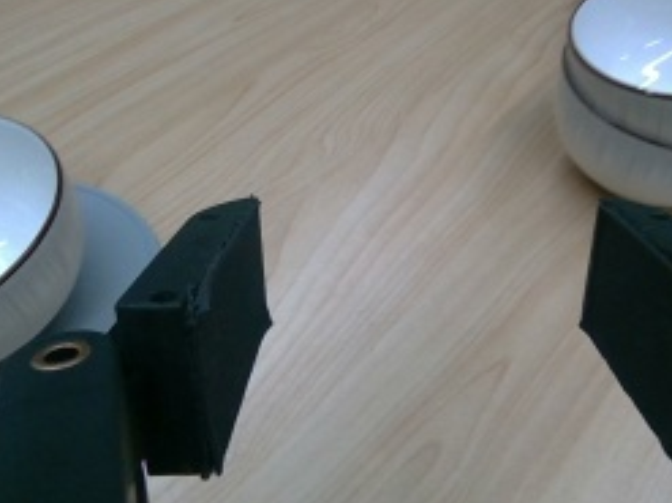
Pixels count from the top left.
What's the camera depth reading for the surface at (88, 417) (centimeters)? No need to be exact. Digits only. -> 6
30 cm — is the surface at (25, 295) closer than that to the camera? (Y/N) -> Y
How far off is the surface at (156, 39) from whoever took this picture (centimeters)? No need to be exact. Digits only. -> 42
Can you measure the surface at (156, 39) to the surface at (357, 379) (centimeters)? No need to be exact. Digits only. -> 29
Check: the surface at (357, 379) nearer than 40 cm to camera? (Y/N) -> Y
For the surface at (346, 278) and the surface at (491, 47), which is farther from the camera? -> surface at (491, 47)
